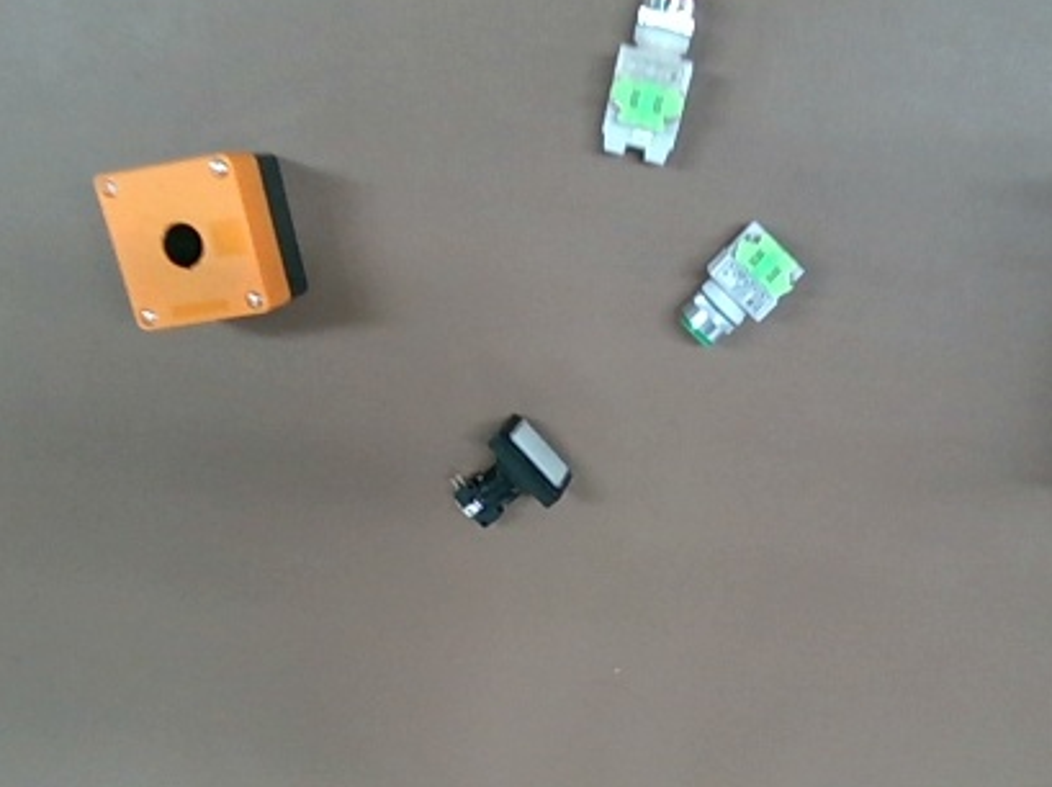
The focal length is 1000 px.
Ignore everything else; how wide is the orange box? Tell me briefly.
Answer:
Roughly 8.8 cm.
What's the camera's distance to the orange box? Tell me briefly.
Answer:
Close to 49.1 cm.
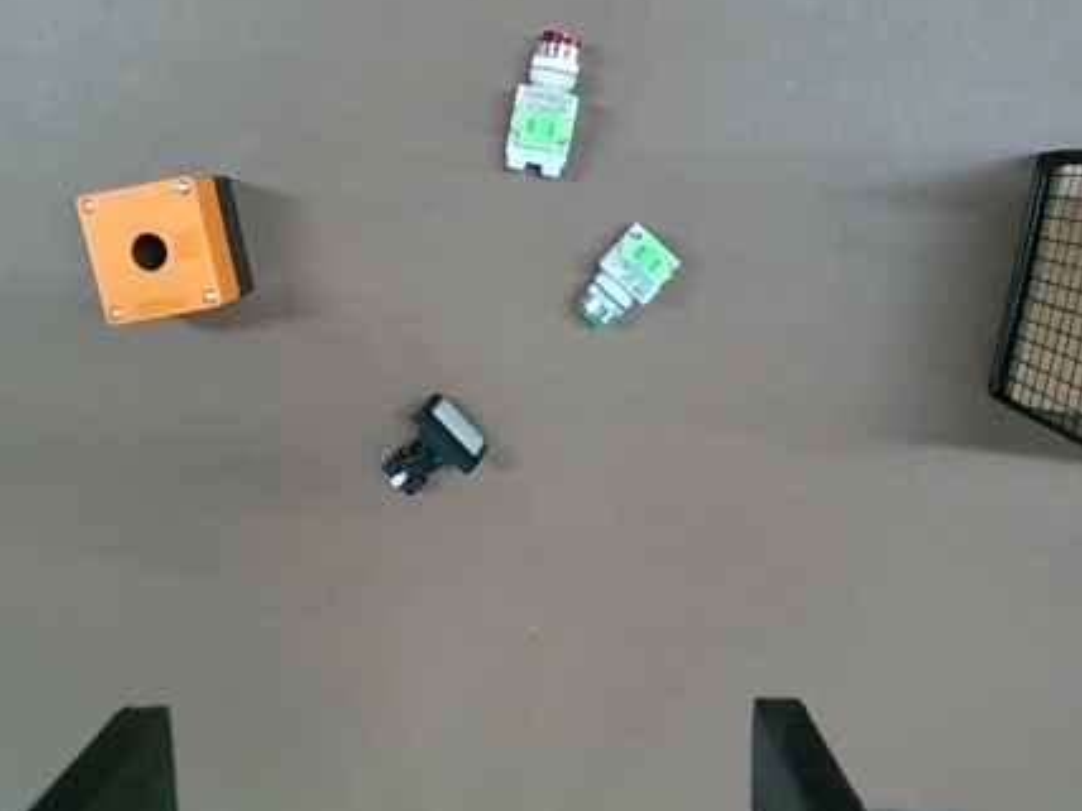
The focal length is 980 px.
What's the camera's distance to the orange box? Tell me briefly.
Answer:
Close to 57.4 cm.
